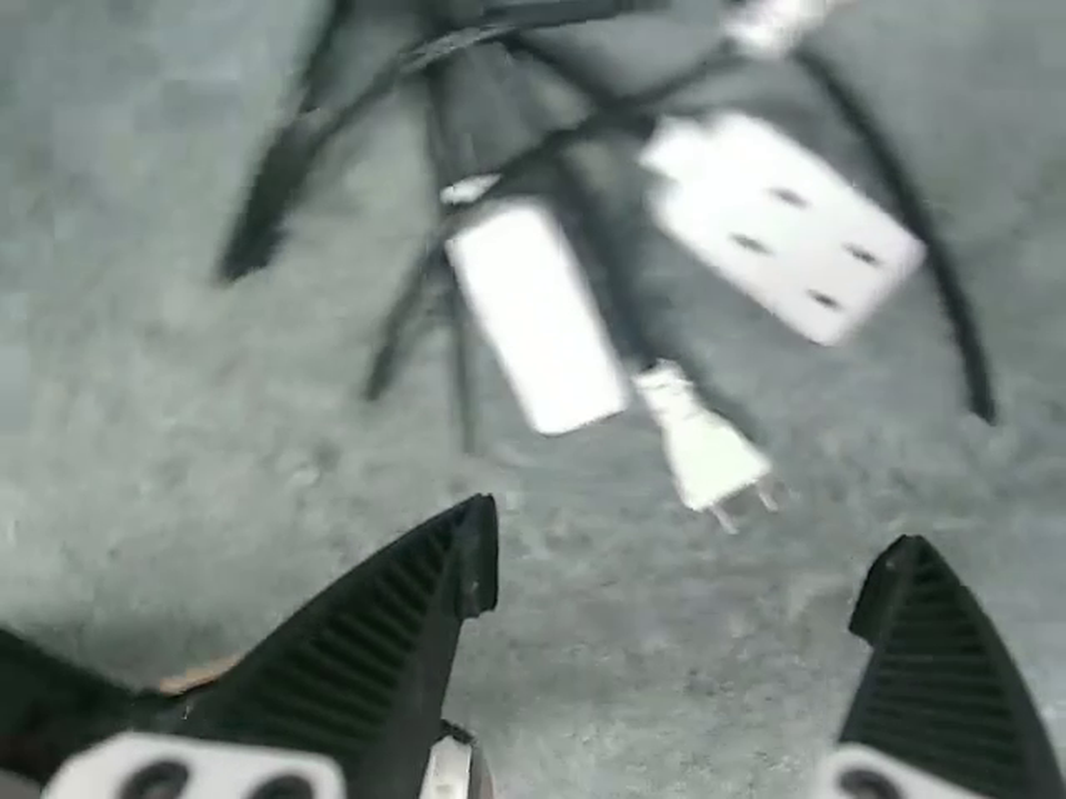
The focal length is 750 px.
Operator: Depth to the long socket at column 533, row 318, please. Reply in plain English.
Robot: Its depth is about 19.0 centimeters.
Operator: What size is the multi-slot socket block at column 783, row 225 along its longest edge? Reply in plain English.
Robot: My estimate is 7.3 centimeters.
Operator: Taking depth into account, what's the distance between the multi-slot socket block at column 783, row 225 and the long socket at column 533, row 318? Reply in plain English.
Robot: Straight line: 6.4 centimeters.
